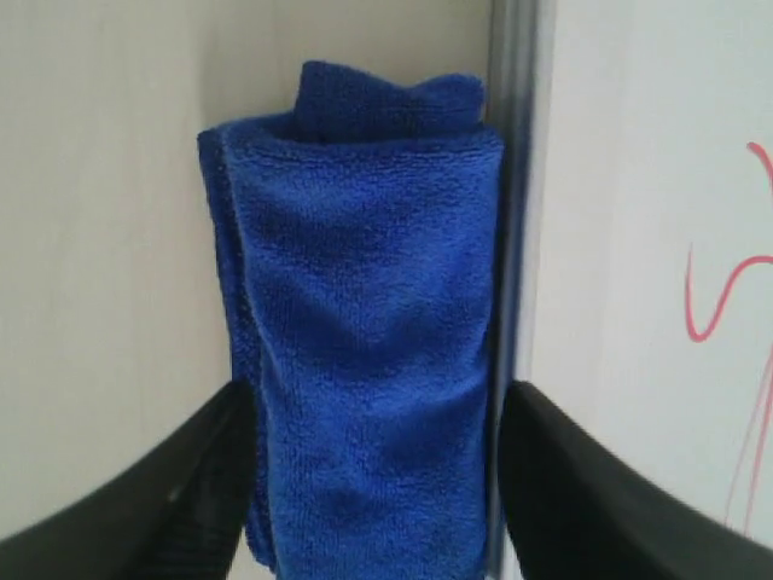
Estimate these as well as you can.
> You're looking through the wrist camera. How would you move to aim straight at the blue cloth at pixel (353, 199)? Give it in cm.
Translate 0.6 cm left and 3.8 cm up.
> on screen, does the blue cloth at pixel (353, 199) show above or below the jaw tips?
The blue cloth at pixel (353, 199) appears above the jaw tips in the image.
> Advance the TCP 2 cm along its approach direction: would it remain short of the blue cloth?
yes
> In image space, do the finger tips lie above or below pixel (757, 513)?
In the image, the finger tips are above pixel (757, 513).
